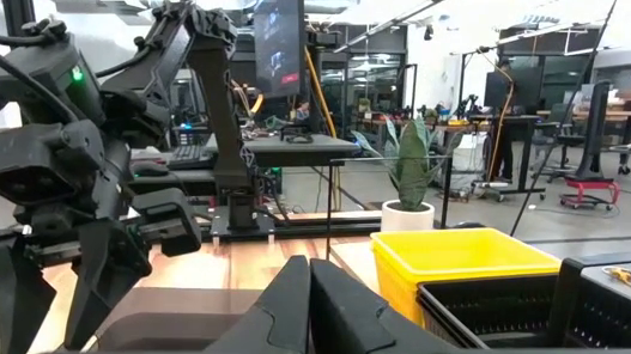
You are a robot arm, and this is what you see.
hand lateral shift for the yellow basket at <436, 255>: right 18.2cm
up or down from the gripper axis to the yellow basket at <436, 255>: down
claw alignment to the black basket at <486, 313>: right 18.2cm, then down 16.4cm
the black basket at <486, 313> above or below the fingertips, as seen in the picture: below
